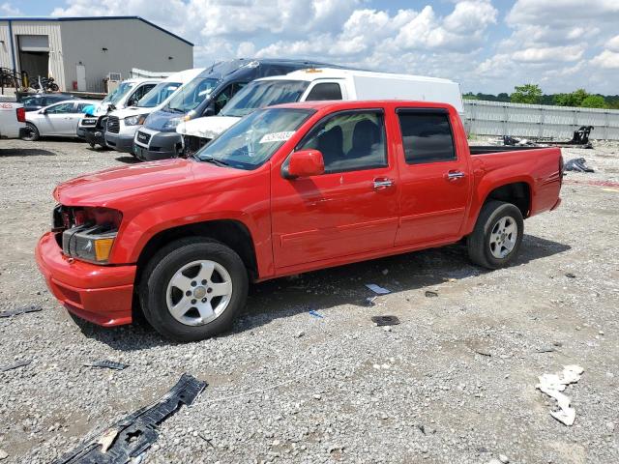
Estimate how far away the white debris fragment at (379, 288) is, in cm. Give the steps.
Endpoints: (365, 284), (387, 293)
Physical span ~ 23.7 cm
Apparent span = sqrt((387 - 365)**2 + (293 - 284)**2) = 24 px
Focal length ~ 530 px
Depth = focal length * physical span / apparent span = 530 * 23.7 / 24 = 523.4 cm
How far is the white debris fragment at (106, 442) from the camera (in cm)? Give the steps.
Endpoints: (117, 428), (100, 452)
Physical span ~ 15.9 cm
Apparent span = sqrt((117 - 100)**2 + (452 - 428)**2) = 29 px
Depth = focal length * physical span / apparent span = 530 * 15.9 / 29 = 290.6 cm
